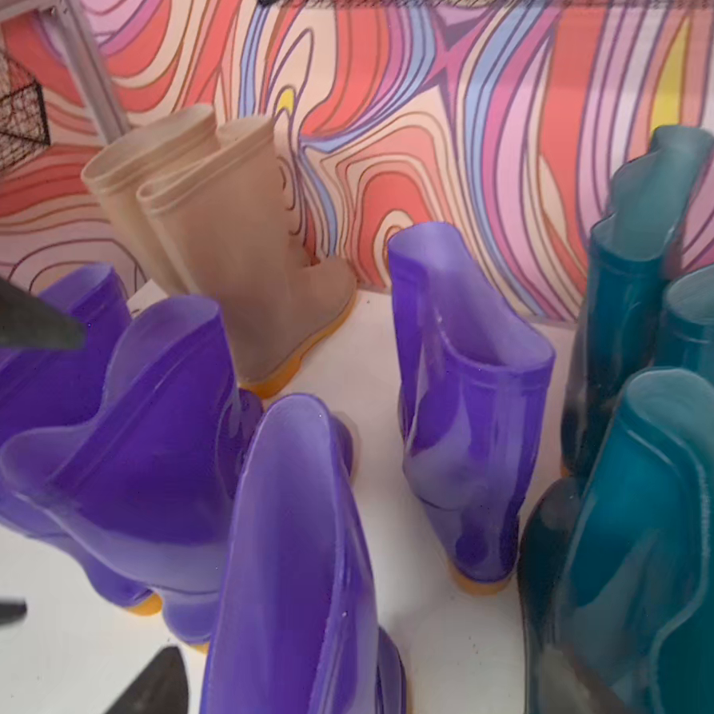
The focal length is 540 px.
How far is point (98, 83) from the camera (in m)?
0.77
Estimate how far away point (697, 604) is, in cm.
19.1
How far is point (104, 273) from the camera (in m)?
0.39
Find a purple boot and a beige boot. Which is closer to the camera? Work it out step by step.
Purple boot: pixel (136, 476), depth ≈ 31.5 cm
Beige boot: pixel (216, 209), depth ≈ 51.0 cm
Comparison: 31.5 < 51.0
Closer: purple boot
